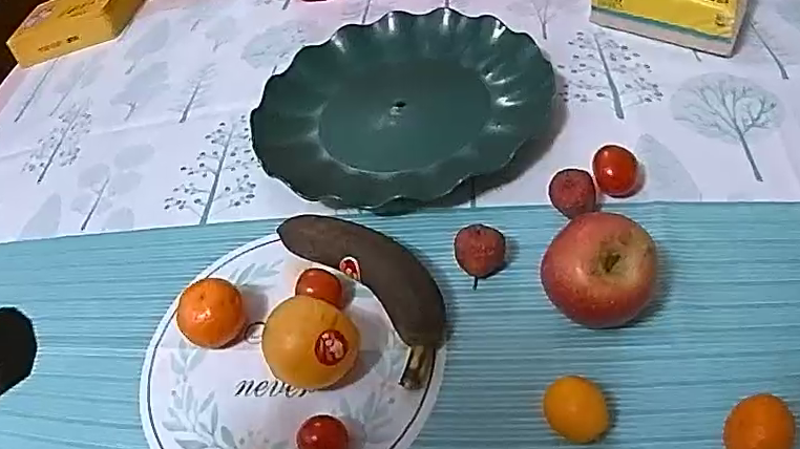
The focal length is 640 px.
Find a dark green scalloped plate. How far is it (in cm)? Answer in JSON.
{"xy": [403, 106], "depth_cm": 50.0}
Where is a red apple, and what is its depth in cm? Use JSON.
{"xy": [602, 262], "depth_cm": 33.2}
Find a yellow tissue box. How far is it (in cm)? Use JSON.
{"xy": [88, 17], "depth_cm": 67.0}
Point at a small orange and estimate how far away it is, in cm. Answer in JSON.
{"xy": [759, 433], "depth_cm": 28.3}
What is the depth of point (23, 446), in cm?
37.7
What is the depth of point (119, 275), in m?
0.454
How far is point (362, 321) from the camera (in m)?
0.396
